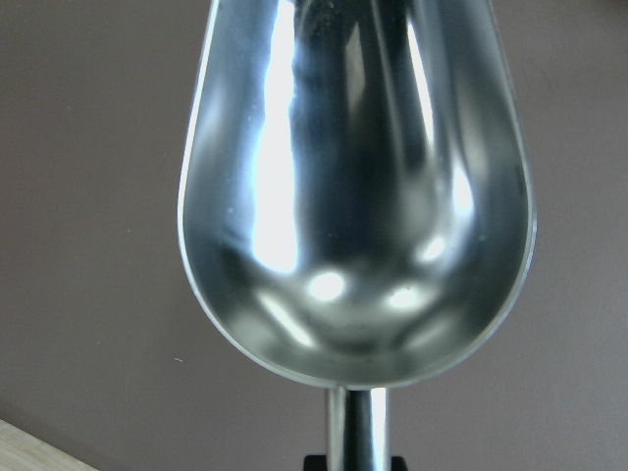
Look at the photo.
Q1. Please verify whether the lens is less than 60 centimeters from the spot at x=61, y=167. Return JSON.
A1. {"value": true}

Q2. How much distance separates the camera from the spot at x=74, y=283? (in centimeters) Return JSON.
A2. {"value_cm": 32.1}

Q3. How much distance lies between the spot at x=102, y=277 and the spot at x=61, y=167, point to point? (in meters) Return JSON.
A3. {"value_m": 0.086}

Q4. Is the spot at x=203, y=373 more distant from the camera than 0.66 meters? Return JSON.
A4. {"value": false}

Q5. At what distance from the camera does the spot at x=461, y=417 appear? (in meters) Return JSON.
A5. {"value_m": 0.292}

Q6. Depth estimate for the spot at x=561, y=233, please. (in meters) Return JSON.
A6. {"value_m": 0.292}

